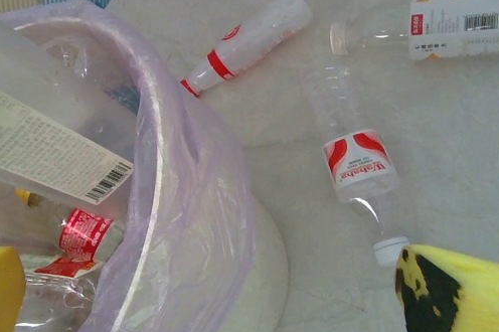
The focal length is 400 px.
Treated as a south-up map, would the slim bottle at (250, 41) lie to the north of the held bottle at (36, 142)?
No.
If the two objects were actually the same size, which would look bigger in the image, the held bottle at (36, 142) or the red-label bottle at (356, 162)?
The held bottle.
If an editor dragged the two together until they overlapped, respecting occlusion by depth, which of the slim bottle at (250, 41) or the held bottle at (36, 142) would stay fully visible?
The held bottle.
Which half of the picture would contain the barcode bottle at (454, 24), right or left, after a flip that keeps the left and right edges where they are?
Right.
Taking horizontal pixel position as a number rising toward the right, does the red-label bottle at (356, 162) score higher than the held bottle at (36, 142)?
Yes.
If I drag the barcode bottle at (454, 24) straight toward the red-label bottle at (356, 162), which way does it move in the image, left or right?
Left.
